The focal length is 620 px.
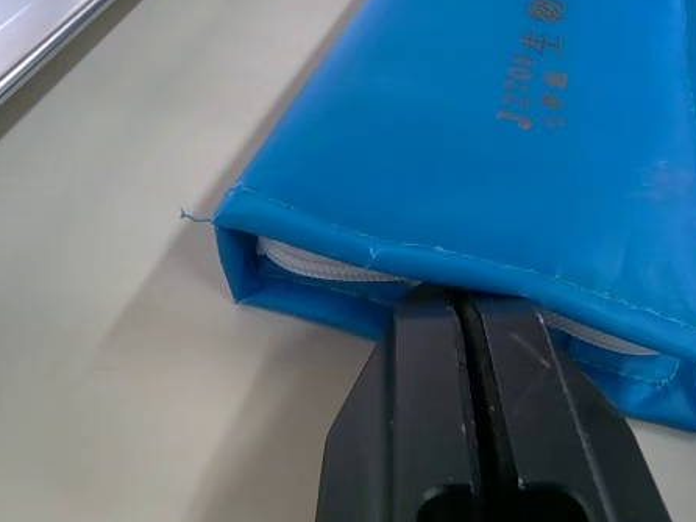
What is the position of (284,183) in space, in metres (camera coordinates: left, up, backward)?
(0.009, 0.012, -0.094)

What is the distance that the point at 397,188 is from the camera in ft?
0.310

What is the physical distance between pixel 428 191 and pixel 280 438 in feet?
0.144

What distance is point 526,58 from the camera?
12.3 cm

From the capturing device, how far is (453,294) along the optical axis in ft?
0.288

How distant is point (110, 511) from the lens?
0.089 meters

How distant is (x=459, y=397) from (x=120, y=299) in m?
0.070

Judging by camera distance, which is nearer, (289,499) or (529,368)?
(529,368)

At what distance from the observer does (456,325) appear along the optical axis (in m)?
0.078

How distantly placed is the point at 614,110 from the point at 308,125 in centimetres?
5.9

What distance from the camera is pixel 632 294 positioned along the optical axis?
0.278 feet

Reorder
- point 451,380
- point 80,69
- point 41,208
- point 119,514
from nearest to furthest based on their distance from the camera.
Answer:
1. point 451,380
2. point 119,514
3. point 41,208
4. point 80,69

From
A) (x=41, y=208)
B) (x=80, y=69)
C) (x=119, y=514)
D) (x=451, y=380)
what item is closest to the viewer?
(x=451, y=380)

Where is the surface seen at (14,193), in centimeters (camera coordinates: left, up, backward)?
(6.7, 1.4, -12.8)

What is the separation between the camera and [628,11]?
0.462 feet

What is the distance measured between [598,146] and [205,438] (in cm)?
8.2

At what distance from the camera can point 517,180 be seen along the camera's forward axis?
97 millimetres

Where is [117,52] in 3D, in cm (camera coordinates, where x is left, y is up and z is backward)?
(6.0, 5.4, -16.1)

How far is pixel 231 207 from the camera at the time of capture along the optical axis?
90 millimetres

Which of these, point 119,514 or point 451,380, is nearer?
point 451,380

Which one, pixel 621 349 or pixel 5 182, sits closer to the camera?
pixel 621 349

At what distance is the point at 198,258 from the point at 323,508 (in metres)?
0.064
